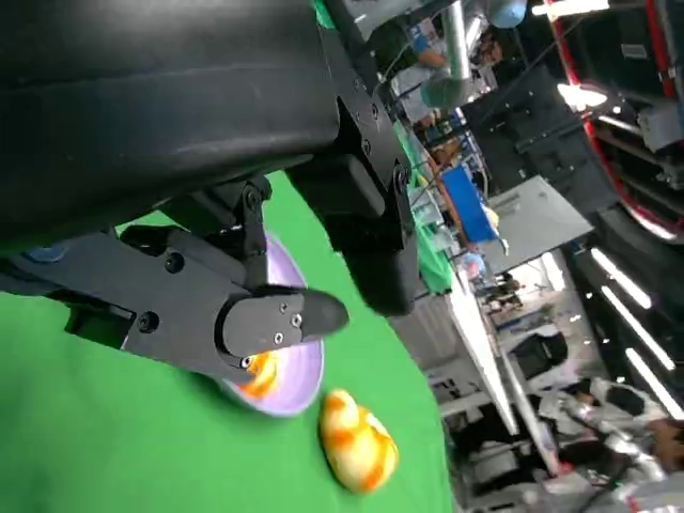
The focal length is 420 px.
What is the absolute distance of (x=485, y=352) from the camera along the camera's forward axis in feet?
5.23

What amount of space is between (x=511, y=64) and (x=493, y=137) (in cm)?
353.6

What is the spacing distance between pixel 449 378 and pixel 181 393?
1.42 m

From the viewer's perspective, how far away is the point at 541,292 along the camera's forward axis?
5.52 meters

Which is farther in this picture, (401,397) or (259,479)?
(401,397)

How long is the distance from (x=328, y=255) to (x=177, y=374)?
15.20 inches

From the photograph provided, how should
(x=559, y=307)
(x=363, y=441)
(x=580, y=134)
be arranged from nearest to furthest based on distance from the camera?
(x=363, y=441) → (x=580, y=134) → (x=559, y=307)

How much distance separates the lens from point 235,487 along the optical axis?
288mm

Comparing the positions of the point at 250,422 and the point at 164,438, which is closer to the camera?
the point at 164,438

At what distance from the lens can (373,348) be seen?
64.8 cm

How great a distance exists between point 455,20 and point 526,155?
0.98m

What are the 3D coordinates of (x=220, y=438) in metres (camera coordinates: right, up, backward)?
(-0.090, -0.129, -0.297)

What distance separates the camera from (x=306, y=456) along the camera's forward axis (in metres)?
0.38

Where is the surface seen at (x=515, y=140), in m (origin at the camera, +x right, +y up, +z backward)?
(0.887, 0.625, -2.218)

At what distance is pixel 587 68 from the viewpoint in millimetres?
5040

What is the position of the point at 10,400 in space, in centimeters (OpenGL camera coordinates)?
(-15.7, -6.7, -19.4)

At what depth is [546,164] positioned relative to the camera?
85.24 inches

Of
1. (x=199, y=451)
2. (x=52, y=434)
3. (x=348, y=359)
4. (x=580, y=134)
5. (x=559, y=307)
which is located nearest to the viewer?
(x=52, y=434)

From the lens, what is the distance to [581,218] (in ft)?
4.64

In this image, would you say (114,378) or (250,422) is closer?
(114,378)

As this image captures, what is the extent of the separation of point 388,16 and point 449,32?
0.839ft

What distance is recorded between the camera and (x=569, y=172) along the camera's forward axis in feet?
7.00

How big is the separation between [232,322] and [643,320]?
605.5 cm
